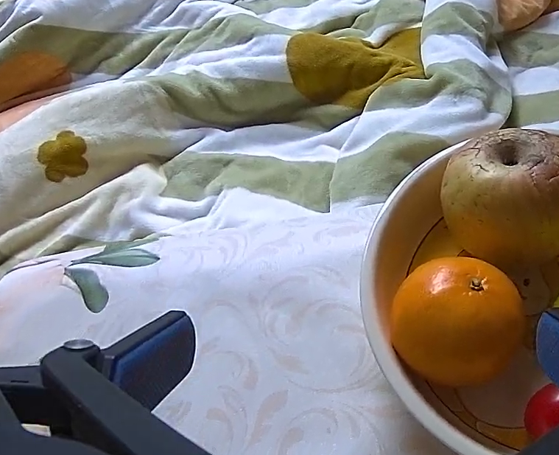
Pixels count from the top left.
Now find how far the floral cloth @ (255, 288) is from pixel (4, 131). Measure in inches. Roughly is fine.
21 in
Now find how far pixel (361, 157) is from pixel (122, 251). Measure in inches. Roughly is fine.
11 in
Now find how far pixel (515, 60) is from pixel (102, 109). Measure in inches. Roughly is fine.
22 in
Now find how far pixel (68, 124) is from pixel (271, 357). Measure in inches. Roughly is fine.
19 in
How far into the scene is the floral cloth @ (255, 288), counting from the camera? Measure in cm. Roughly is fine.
29 cm
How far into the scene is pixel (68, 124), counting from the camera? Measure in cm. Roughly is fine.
64 cm
